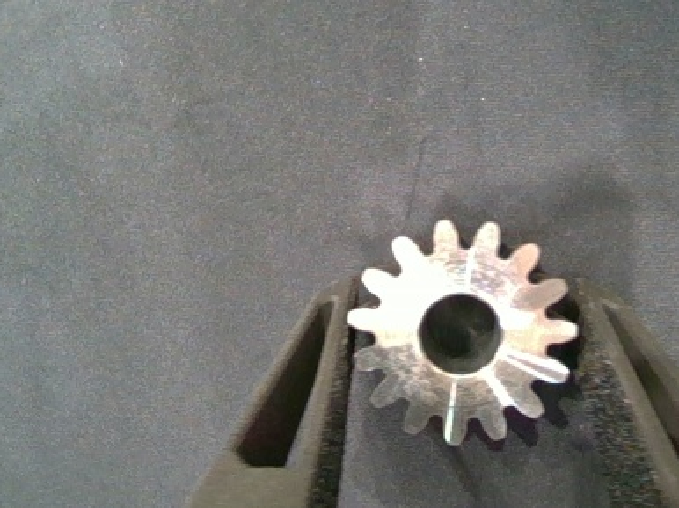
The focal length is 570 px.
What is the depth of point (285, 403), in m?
0.09
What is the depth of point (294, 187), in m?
0.13
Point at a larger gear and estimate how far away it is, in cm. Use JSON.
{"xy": [463, 331], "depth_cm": 12.1}
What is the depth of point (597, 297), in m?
0.12
